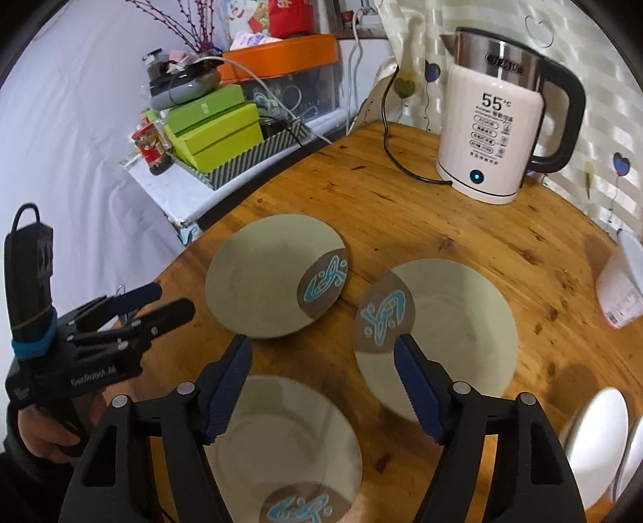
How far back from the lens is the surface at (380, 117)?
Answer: ~469 millimetres
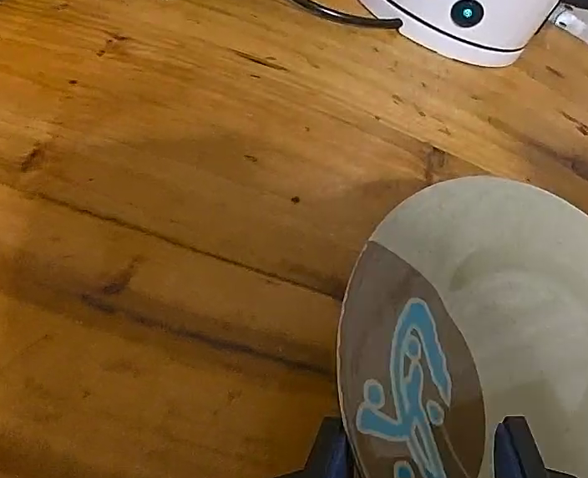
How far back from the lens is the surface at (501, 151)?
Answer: ~276 millimetres
